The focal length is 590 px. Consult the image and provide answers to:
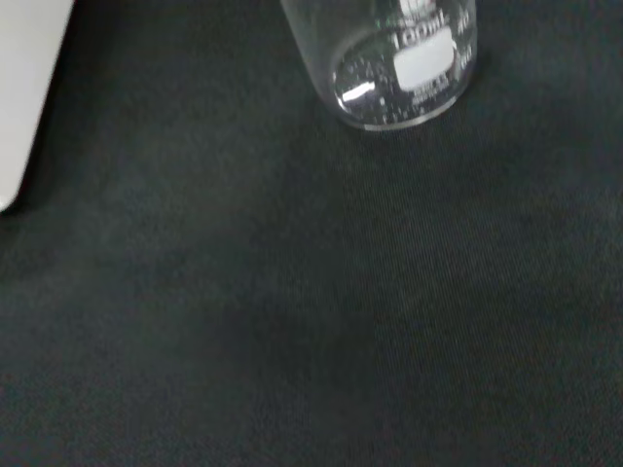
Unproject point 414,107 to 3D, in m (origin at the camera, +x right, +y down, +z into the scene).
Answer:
(0.028, -0.035, 0.166)

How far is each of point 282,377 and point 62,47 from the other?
0.577 ft

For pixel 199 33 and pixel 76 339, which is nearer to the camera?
pixel 76 339

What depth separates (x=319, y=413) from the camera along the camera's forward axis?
0.138 meters

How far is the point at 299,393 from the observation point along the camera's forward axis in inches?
5.58

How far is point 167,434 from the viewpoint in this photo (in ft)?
0.478

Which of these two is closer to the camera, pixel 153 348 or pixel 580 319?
pixel 580 319

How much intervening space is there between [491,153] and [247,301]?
0.076 metres

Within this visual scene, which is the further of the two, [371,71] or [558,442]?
[371,71]

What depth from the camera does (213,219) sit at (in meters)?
0.176

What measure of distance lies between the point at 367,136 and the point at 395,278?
48mm

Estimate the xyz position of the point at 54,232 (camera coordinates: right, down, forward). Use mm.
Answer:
(-83, -1, 191)

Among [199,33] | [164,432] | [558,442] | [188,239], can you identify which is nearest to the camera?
[558,442]

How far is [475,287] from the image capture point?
14.3 cm

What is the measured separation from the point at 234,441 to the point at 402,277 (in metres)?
0.056

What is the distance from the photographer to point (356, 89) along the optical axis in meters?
0.160

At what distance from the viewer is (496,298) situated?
14.0 cm

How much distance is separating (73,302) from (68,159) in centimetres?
5.8

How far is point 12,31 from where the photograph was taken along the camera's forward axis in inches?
8.26

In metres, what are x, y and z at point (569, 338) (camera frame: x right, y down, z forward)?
(0.056, 0.023, 0.131)

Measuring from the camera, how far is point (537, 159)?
0.510 feet

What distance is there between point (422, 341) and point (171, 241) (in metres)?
0.080

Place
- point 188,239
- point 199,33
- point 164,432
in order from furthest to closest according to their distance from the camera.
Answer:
point 199,33 > point 188,239 > point 164,432
